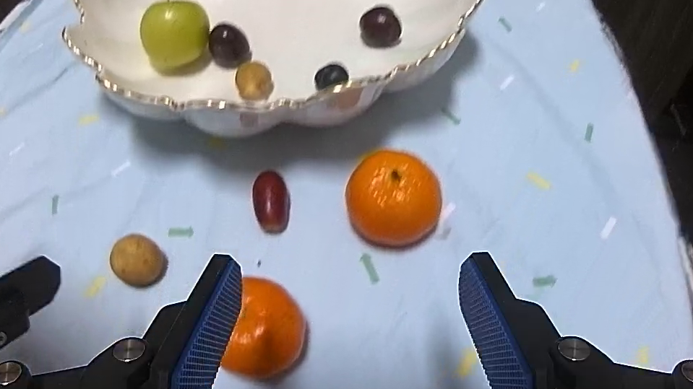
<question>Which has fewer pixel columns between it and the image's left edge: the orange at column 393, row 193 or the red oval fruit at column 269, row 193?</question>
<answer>the red oval fruit</answer>
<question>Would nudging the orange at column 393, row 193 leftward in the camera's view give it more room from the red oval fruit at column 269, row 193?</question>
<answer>no</answer>
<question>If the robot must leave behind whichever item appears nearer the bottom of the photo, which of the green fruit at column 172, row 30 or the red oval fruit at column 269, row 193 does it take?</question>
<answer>the green fruit</answer>
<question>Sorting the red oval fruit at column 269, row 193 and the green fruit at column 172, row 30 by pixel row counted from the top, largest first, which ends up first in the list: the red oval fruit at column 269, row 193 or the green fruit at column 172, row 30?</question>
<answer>the red oval fruit</answer>
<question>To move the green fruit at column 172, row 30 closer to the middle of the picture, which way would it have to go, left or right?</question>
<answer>right</answer>
